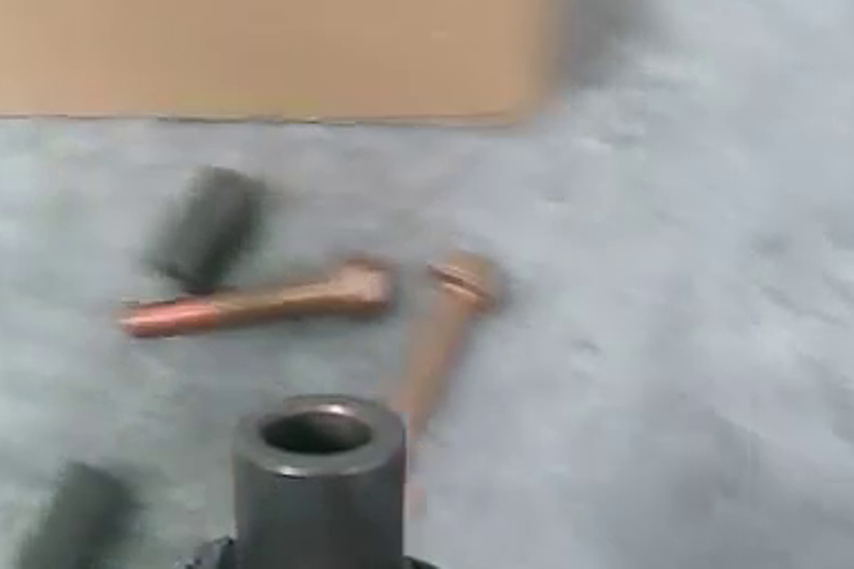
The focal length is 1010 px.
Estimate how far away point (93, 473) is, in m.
0.26
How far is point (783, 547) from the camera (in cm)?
24.0
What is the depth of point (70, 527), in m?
0.25
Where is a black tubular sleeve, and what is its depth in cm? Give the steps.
Location: (320, 547)
Endpoints: (234, 567), (401, 567)
Apparent span = 401 − 234 = 167 px
Physical span ≈ 2.0 cm
Depth = focal length × physical span / apparent span = 1010 × 2.0 / 167 = 12.1 cm
